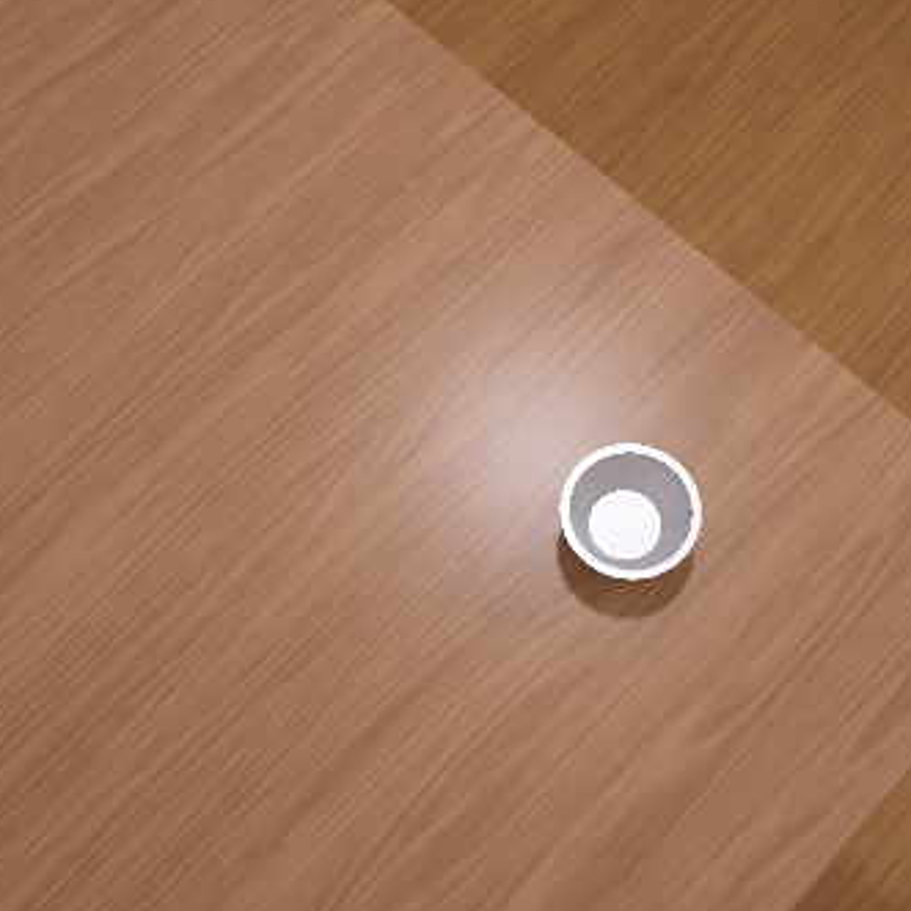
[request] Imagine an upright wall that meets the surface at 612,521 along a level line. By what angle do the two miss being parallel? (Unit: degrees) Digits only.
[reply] 90
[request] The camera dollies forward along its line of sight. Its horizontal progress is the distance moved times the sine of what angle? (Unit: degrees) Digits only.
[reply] 20
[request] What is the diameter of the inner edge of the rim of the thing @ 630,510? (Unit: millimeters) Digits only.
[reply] 71
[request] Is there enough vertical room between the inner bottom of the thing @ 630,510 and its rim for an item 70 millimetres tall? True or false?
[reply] false
